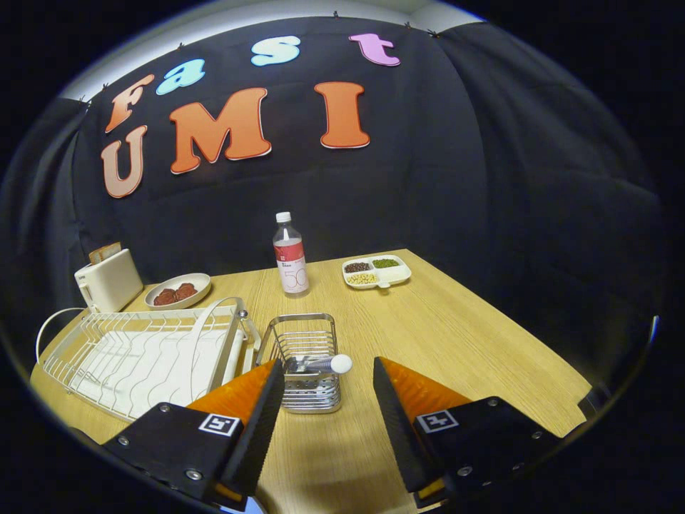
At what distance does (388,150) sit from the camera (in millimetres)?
664

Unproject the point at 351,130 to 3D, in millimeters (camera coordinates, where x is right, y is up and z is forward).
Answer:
(35, 450, 624)

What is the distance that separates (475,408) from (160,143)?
3.123 ft

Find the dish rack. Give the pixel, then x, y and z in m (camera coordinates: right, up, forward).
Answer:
(140, 357), at (-0.342, -0.194, 0.248)

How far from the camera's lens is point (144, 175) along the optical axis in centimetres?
53.5

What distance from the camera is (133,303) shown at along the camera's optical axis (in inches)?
17.33

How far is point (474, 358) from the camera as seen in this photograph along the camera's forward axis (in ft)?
0.804

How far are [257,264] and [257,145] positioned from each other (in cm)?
43.5

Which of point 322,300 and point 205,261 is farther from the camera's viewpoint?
point 205,261

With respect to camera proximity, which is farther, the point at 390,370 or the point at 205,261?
the point at 205,261

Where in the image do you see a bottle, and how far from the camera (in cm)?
[290,255], 42.4 cm

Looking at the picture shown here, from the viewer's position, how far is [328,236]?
729 mm

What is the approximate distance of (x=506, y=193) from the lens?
63.4 centimetres

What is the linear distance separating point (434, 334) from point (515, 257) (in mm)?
613

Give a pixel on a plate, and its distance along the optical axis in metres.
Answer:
(190, 283), 0.536 metres

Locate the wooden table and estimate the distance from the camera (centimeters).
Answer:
(469, 343), 27.6 centimeters

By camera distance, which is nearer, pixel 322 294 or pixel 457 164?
pixel 322 294

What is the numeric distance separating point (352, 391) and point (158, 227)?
0.803 m

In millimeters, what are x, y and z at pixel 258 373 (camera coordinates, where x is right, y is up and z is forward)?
(-48, -77, 114)

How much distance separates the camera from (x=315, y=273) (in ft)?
1.880

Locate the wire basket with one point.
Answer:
(305,357)

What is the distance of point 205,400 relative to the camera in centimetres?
7.5
